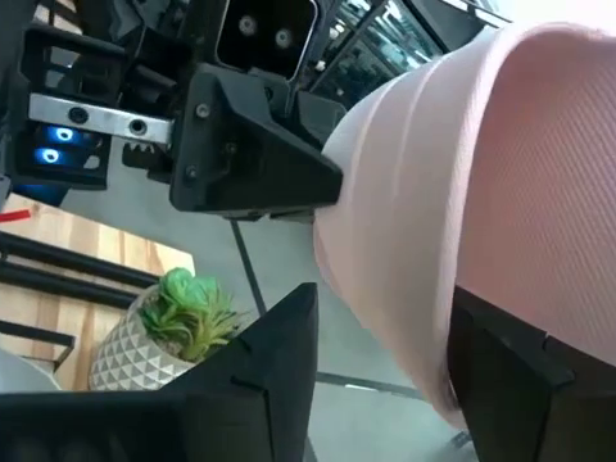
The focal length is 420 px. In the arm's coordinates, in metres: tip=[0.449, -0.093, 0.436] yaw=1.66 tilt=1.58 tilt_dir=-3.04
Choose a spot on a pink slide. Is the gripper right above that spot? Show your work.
Pink slide: pixel (548, 159)
Where the gripper would land: (388, 298)
Offset right in the picture ≈ 0.025 m
Offset up in the picture ≈ 0.043 m
Picture right, in the arm's axes = (cos(yaw), sin(yaw)) = (cos(1.66), sin(1.66)) = (-0.089, 0.996)
Picture up, in the arm's axes = (-sin(yaw), cos(yaw)) = (-0.996, -0.089)
Move = offset right × picture right + offset up × picture up = 0.025 × (-0.089, 0.996) + 0.043 × (-0.996, -0.089) = (-0.045, 0.021) m
Goal = tip + move = (0.449, -0.093) + (-0.045, 0.021) = (0.404, -0.072) m
Length of the move = √((-0.045)² + 0.021²) = 0.050 m
Lined up (within 0.02 m)? 0.050 ≥ 0.02, so no
